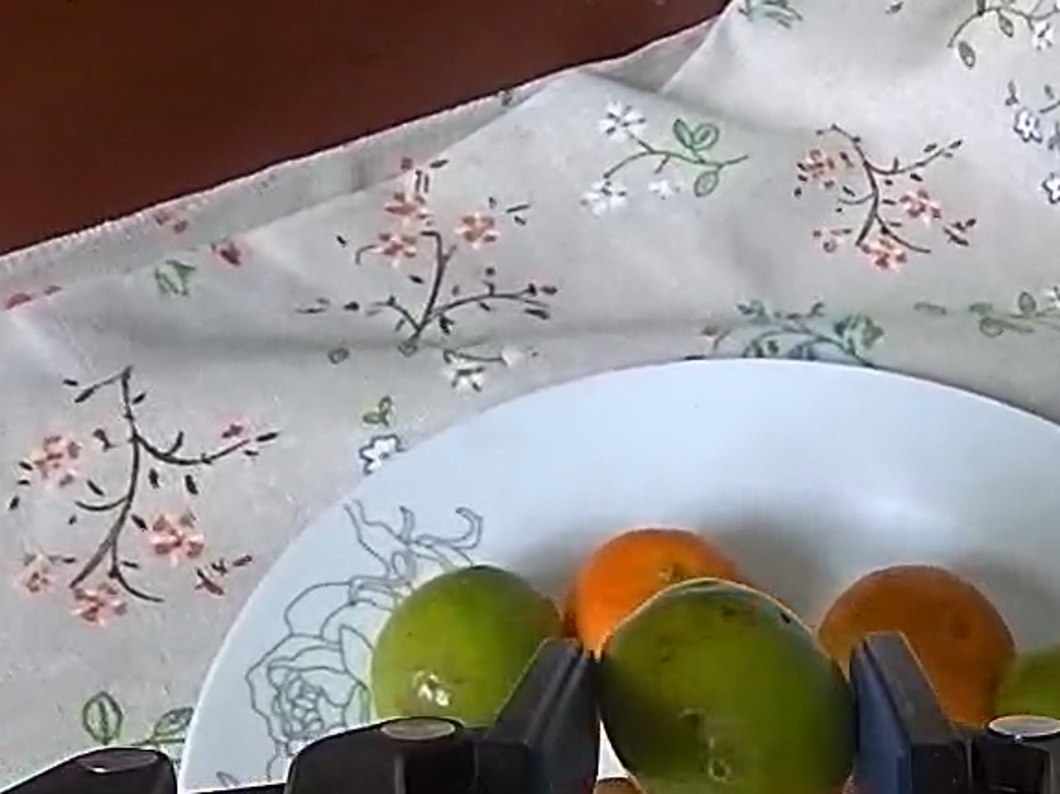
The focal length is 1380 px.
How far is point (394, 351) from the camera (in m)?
0.283
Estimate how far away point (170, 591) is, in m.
0.237
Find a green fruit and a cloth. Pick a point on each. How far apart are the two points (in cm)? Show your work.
Green fruit: pixel (726, 717), depth ≈ 14.1 cm
Cloth: pixel (992, 141), depth ≈ 36.6 cm
Gap in the image plane ≈ 11.6 cm
Depth gap = 36.6 - 14.1 = 22.5 cm
Straight-line distance = √(gap in the image plane² + depth gap²) = √(11.6² + 22.5²) = 25.3 cm
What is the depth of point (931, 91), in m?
0.373
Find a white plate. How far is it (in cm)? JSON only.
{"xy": [819, 475], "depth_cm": 27.2}
